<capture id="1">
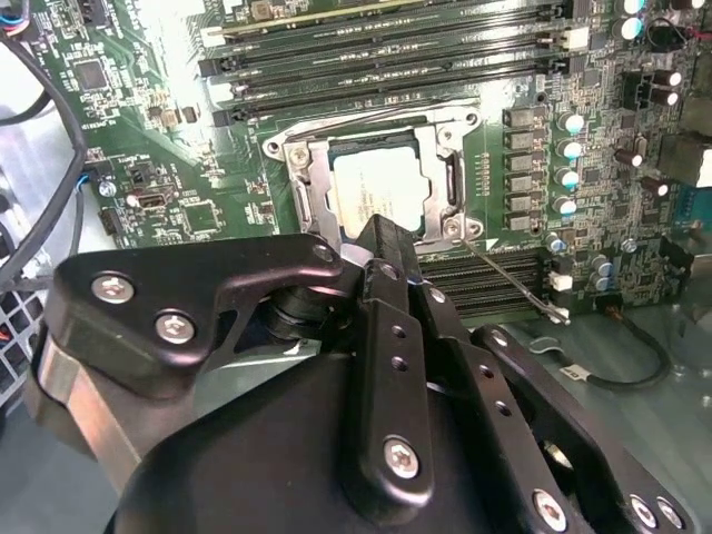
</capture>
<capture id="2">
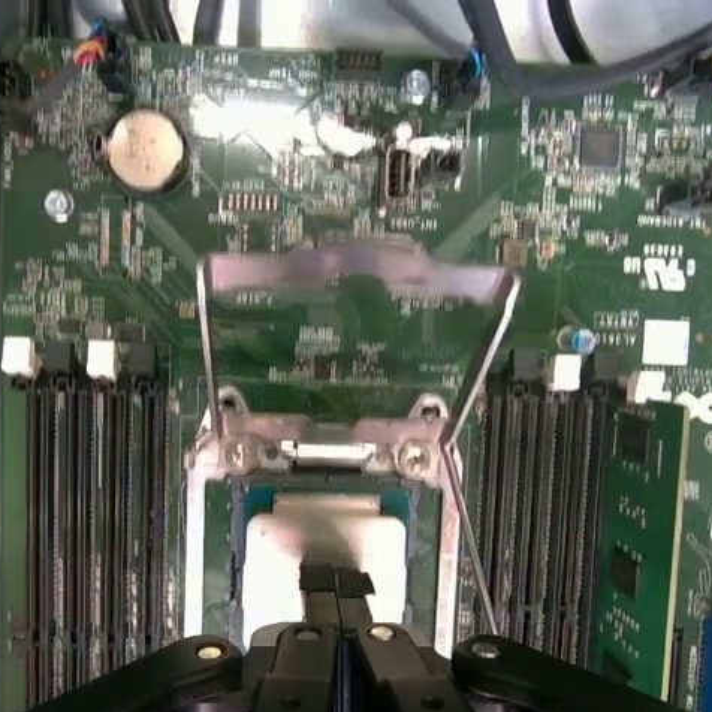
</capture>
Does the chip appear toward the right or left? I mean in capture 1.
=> left
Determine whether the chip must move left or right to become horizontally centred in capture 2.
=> left
